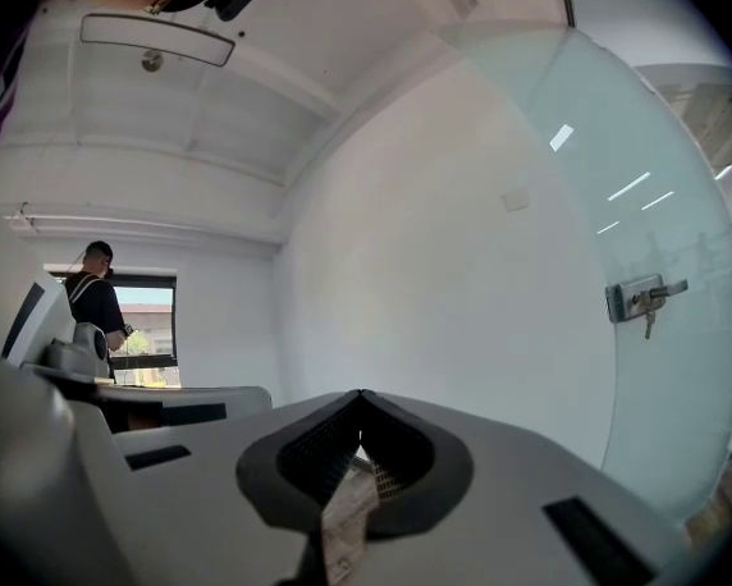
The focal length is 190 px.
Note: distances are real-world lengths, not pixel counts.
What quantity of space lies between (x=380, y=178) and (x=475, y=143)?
22.15 inches

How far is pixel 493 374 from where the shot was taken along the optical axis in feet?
2.201

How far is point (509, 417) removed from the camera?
0.599m

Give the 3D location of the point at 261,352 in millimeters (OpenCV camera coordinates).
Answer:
(-1113, 635, 1861)

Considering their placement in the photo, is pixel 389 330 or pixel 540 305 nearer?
pixel 540 305

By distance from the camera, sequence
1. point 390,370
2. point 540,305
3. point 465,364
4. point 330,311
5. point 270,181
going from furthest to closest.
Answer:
point 270,181 → point 330,311 → point 390,370 → point 465,364 → point 540,305

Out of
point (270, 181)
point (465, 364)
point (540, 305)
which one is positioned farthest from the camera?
point (270, 181)

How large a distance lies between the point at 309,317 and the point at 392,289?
83.5 cm

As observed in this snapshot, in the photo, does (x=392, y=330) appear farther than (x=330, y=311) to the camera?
No

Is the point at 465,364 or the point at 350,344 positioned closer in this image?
the point at 465,364

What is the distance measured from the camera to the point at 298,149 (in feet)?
6.580

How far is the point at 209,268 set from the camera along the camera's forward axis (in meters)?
1.644

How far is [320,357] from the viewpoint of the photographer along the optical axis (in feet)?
4.677

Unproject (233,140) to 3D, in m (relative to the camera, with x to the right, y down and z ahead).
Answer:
(-1.485, -1.737, 1.580)

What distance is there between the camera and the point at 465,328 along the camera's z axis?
762 mm

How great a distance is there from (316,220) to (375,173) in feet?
2.101

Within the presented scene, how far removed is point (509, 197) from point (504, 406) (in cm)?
85.1

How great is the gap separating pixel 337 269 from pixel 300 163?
1.663m

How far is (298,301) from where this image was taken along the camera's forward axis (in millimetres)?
1657

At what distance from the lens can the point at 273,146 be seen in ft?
6.082

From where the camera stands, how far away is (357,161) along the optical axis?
1.215m

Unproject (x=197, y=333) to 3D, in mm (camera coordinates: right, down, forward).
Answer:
(-1587, 377, 1453)

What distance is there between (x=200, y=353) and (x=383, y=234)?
1908 millimetres
